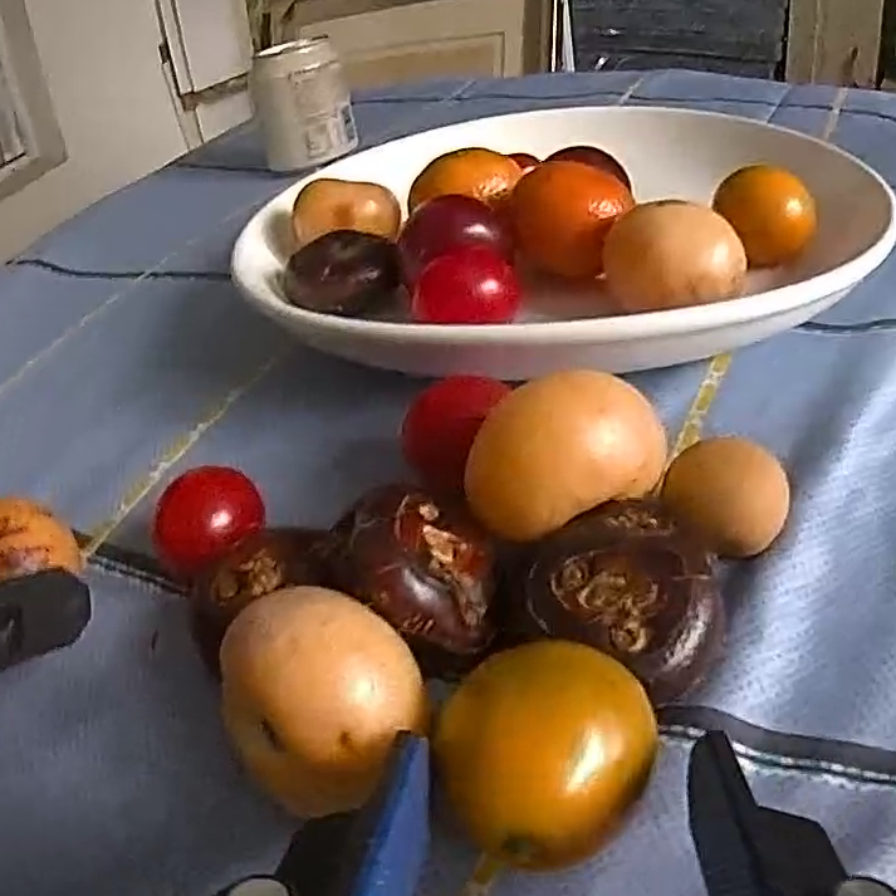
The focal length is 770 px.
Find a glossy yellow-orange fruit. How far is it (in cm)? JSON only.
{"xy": [544, 742], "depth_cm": 11.4}
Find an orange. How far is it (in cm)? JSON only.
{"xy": [760, 202], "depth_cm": 24.3}
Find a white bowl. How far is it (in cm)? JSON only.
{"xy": [677, 151], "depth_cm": 34.1}
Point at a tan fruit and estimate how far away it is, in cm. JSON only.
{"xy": [321, 685], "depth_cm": 11.9}
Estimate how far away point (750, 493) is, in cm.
16.7
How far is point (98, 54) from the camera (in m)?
1.016
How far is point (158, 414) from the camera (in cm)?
25.3
